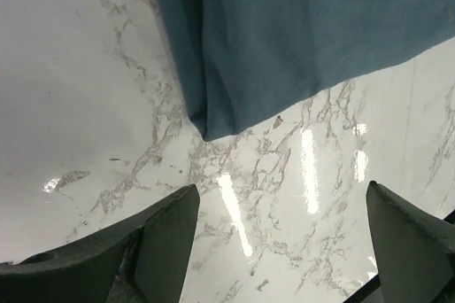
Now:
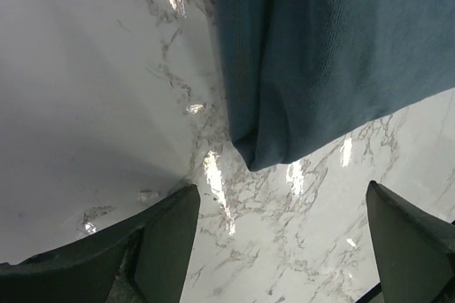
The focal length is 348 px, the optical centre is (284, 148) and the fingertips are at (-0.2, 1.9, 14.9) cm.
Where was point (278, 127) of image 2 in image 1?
[221, 99]
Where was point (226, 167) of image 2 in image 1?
[187, 141]
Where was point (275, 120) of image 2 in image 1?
[218, 94]
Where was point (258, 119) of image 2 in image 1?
[206, 95]
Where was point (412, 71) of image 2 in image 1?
[334, 46]
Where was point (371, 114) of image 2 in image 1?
[308, 88]
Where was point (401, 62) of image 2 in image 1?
[317, 37]
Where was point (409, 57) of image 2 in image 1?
[326, 32]
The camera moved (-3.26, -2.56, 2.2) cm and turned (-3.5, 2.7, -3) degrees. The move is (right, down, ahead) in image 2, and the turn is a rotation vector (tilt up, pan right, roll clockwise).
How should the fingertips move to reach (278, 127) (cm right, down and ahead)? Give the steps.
Match in image 1: (221, 99)
Lens distortion: small
Corrected for the turn = (221, 99) rotated by (3.5, -2.7, 3) degrees = (206, 73)
Parallax in x = 206 - 278 = -72 px
Pixels from centre = 206 - 284 = -78 px
Depth = (focal length * move right - pixels from centre * move ahead) / parallax = (348 * (-3.26) - (-78) * 2.2) / (-72) = (-1134.48 - (-171.6)) / (-72) = -962.88 / (-72) = 13.4 cm
Right of the camera = (x - centre x) * depth / focal length = (278 - 284) * 13.4 / 348 = -0.2 cm
Down from the camera = (y - centre y) * depth / focal length = (127 - 148) * 13.4 / 348 = -0.8 cm
Offset = (right, down, depth) - fingertips = (-0.2, -0.8, 13.4) - (-0.2, 1.9, 14.9) = (0.0, -2.7, -1.5) cm
Would the fingertips close on that exact spot? no
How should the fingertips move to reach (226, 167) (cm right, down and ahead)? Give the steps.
Match in image 1: (187, 141)
Lens distortion: small
Corrected for the turn = (187, 141) rotated by (3.5, -2.7, 3) degrees = (170, 114)
Parallax in x = 170 - 226 = -56 px
Pixels from centre = 170 - 284 = -114 px
Depth = (focal length * move right - pixels from centre * move ahead) / parallax = (348 * (-3.26) - (-114) * 2.2) / (-56) = (-1134.48 - (-250.8)) / (-56) = -883.68 / (-56) = 15.8 cm
Right of the camera = (x - centre x) * depth / focal length = (226 - 284) * 15.8 / 348 = -2.6 cm
Down from the camera = (y - centre y) * depth / focal length = (167 - 148) * 15.8 / 348 = 0.9 cm
Offset = (right, down, depth) - fingertips = (-2.6, 0.9, 15.8) - (-0.2, 1.9, 14.9) = (-2.4, -1.0, 0.9) cm
Would the fingertips close on that exact spot? maybe
